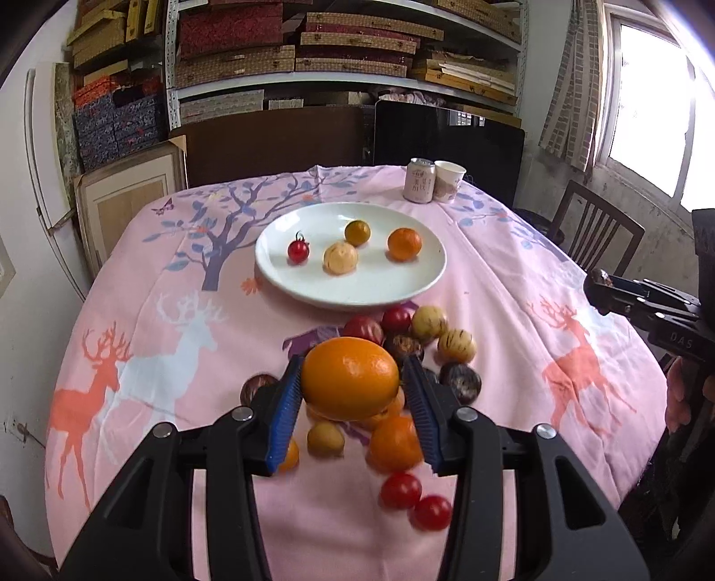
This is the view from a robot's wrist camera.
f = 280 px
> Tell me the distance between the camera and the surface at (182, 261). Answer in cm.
Estimated at 36.7 cm.
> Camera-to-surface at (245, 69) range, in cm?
Estimated at 79.8 cm.
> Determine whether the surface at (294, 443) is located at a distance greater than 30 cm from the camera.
No.
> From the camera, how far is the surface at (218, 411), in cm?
The depth is 20.8 cm.
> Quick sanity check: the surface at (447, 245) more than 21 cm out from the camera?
Yes.
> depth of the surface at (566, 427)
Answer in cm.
About 19.4 cm.
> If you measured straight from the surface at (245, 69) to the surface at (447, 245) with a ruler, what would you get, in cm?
That's roughly 111.8 cm.
